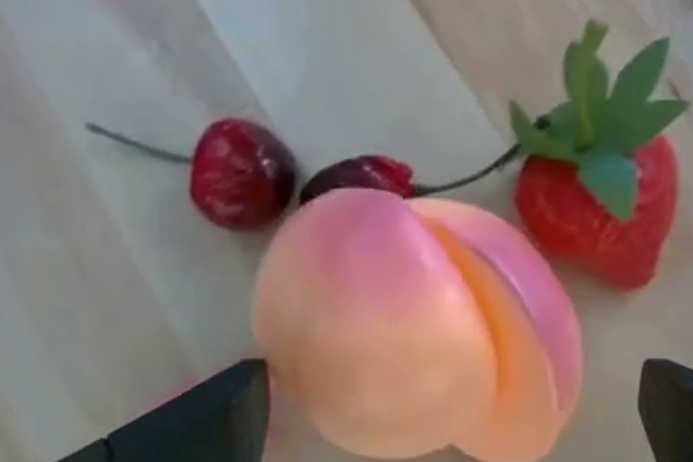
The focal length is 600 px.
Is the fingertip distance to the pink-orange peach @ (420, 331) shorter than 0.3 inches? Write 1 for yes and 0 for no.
0
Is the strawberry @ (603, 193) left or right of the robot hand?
right
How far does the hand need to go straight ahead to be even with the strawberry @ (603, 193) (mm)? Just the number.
14
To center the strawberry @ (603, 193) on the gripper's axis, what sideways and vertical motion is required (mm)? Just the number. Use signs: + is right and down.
(24, -33)
